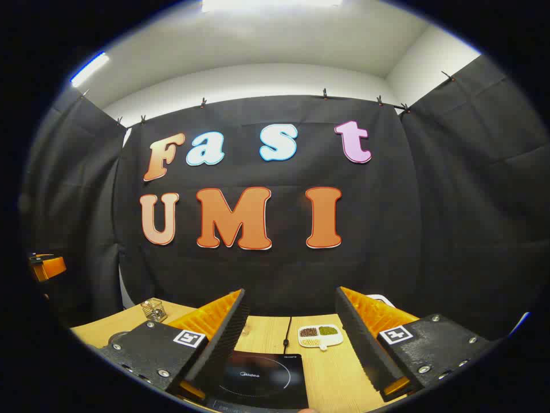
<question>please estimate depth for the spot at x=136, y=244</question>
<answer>It's roughly 0.857 metres from the lens.</answer>
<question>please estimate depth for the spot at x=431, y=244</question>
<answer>It's roughly 0.642 metres from the lens.</answer>
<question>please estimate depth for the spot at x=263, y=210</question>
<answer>It's roughly 0.809 metres from the lens.</answer>
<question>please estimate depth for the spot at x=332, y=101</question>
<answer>It's roughly 0.912 metres from the lens.</answer>
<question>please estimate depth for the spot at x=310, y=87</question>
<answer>It's roughly 1.050 metres from the lens.</answer>
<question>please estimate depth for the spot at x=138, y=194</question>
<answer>It's roughly 0.896 metres from the lens.</answer>
